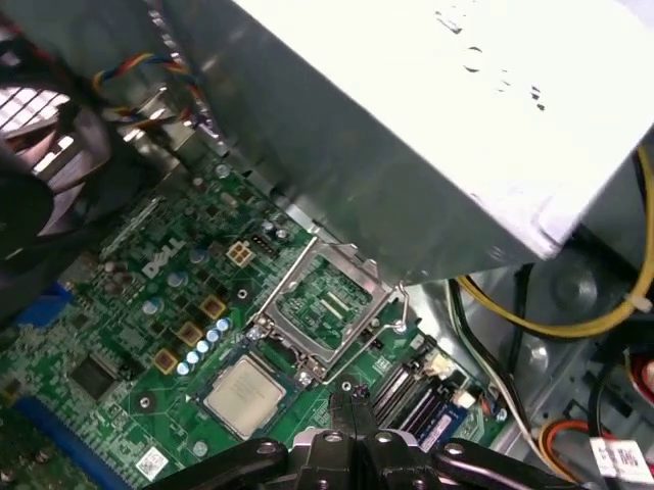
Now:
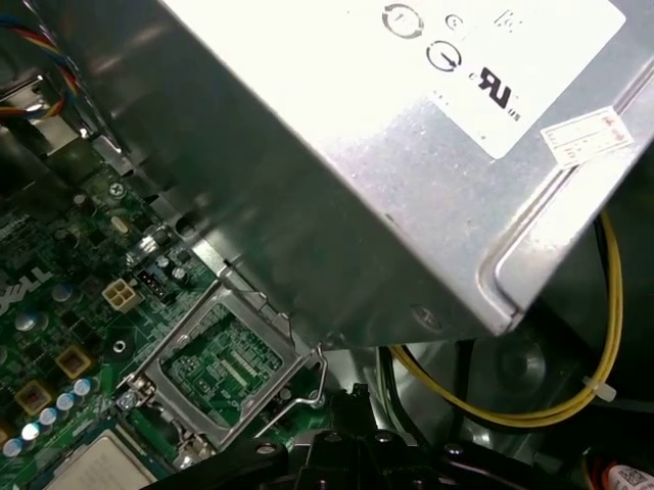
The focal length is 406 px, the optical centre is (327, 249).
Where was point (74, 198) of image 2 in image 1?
[193, 181]
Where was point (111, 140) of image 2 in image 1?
[212, 128]
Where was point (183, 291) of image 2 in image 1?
[284, 247]
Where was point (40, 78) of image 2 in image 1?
[163, 89]
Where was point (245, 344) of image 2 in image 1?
[338, 286]
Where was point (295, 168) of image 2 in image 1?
[408, 165]
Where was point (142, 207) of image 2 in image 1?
[243, 182]
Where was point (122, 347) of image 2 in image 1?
[244, 294]
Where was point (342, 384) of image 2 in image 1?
[418, 313]
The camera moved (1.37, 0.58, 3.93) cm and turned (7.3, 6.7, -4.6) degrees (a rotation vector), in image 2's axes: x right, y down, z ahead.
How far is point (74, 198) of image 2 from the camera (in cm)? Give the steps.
In image 1: (193, 181)
Lens distortion: small
Without the rotation = (193, 181) rotated by (-7.3, -6.7, 4.6) degrees = (145, 219)
Shift in x = 145 − 74 = 71 px
Pixels from centre = 145 − 327 = -182 px
Depth = (focal length × move right − pixels from centre × move ahead) / shift = (406 × 1.37 − (-182) × 3.93) / 71 = (556.22 − (-715.26)) / 71 = 1271.48 / 71 = 17.9 cm
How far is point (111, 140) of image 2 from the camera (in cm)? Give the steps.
In image 1: (212, 128)
Lens distortion: small
Without the rotation = (212, 128) rotated by (-7.3, -6.7, 4.6) degrees = (172, 168)
Shift in x = 172 − 111 = 61 px
Pixels from centre = 172 − 327 = -155 px
Depth = (focal length × move right − pixels from centre × move ahead) / shift = (406 × 1.37 − (-155) × 3.93) / 61 = (556.22 − (-609.15)) / 61 = 1165.37 / 61 = 19.1 cm
